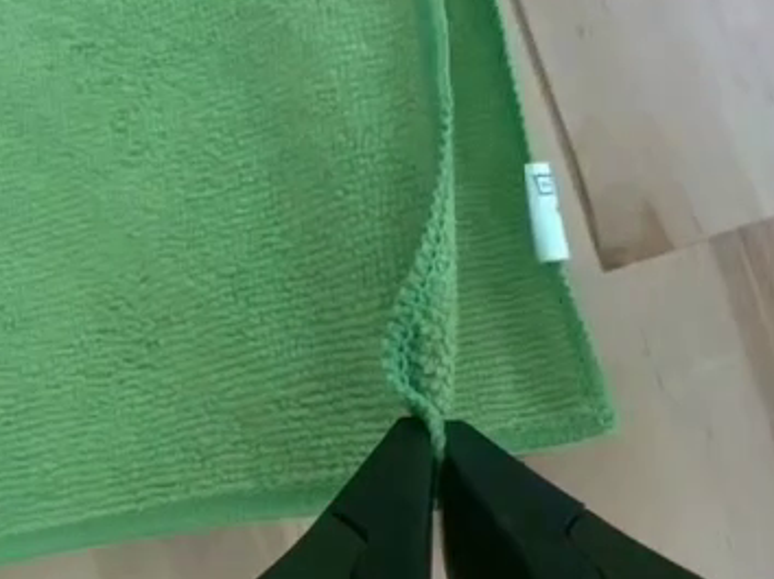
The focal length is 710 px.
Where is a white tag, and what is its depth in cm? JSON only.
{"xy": [543, 215], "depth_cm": 16.1}
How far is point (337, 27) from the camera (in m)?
0.163
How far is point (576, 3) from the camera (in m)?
0.164
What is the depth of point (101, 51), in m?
0.166
